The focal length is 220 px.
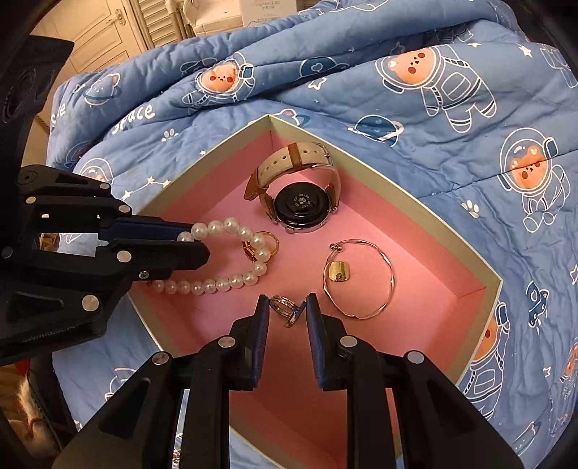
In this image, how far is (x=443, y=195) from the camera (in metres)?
0.162

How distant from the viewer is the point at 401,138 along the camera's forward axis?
178 mm

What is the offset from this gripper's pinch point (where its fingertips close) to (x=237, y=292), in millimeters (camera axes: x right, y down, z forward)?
(-35, -4, 12)

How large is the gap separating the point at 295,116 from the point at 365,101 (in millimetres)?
71

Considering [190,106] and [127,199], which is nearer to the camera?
[127,199]

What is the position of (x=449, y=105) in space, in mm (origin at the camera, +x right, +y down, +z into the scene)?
(139, -119, 125)

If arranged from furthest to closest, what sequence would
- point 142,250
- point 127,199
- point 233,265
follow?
1. point 127,199
2. point 233,265
3. point 142,250

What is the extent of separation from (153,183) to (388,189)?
196mm

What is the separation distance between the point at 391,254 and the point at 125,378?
22.5cm

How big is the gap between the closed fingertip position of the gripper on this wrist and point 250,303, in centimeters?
2.7

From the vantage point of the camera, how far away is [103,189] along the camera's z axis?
9.4 centimetres

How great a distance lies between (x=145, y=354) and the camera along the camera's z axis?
0.122 meters

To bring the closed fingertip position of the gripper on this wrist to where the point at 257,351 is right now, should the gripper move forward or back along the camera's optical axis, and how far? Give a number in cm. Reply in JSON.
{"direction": "back", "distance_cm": 5.2}

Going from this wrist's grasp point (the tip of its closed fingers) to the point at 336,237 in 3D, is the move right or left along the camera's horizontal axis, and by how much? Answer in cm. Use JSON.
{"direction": "right", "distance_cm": 3.2}

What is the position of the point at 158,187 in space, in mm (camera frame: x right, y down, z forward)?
(-119, -51, 173)

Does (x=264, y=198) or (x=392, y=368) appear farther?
(x=264, y=198)

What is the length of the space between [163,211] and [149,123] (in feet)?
0.501

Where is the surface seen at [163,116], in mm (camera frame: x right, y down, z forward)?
(-142, -144, 191)

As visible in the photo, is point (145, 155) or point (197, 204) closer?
point (197, 204)

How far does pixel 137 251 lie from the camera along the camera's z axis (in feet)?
0.277

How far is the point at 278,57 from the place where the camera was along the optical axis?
0.164 m

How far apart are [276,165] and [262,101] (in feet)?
0.503

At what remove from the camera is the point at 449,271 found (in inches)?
4.73

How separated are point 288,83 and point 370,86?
9.0 cm

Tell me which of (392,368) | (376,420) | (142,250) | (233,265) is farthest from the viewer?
(233,265)

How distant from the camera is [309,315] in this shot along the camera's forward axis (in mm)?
101

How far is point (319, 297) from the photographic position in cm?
13.8
